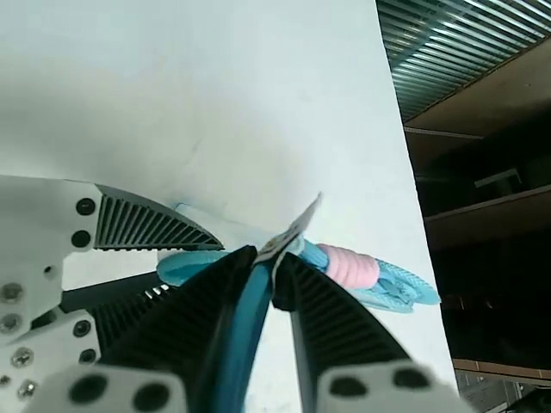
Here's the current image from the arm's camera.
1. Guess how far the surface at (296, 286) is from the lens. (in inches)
I'd say 4.7in.
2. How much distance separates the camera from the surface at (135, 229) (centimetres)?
Somewhere near 15.3cm.
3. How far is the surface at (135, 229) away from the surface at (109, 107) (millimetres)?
They're about 241mm apart.
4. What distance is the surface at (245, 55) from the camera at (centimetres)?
About 44.6cm from the camera.
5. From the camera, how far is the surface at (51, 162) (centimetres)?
Roughly 31.4cm.
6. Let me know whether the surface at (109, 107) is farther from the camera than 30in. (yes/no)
No
